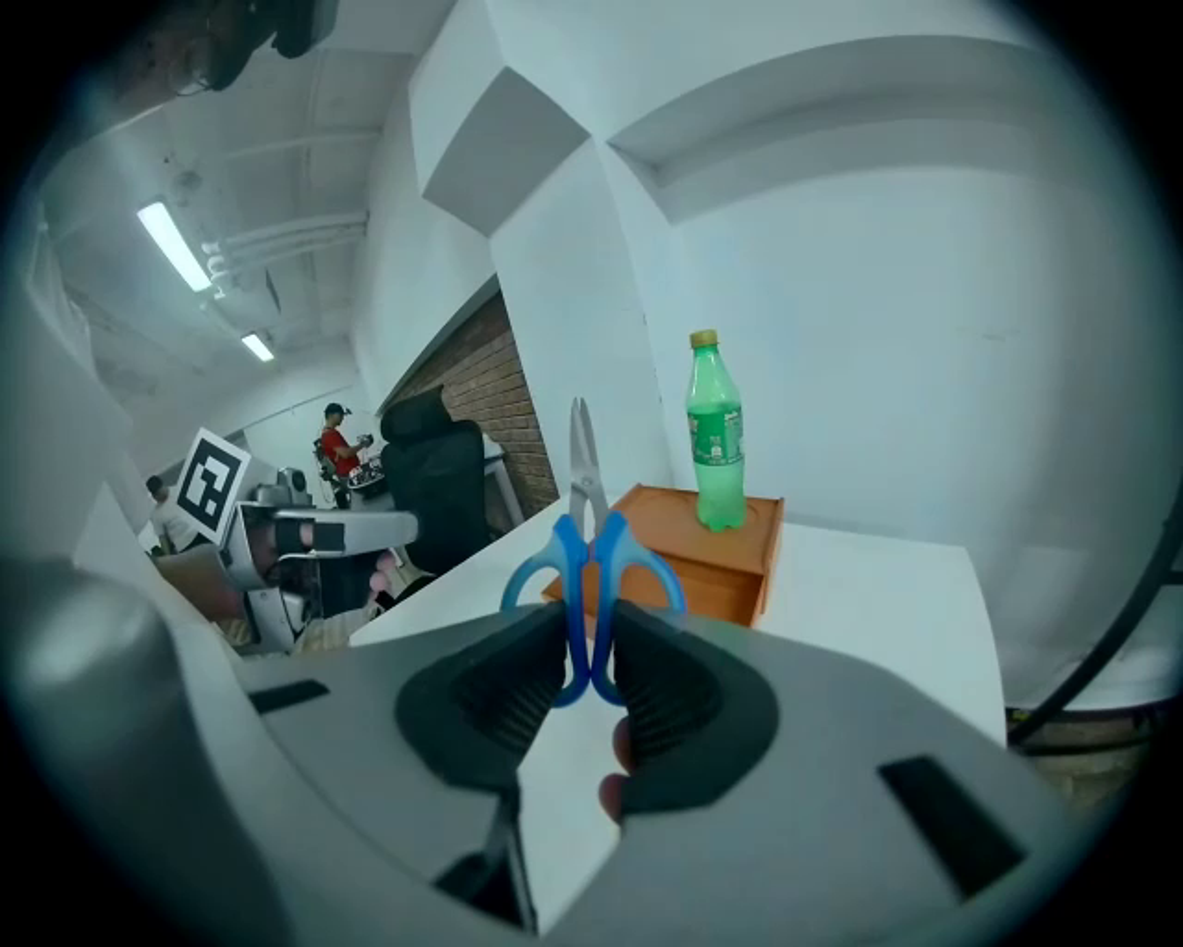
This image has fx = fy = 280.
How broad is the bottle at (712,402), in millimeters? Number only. 56
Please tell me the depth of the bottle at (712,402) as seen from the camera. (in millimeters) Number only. 272
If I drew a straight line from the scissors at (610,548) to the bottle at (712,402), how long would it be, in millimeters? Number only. 223
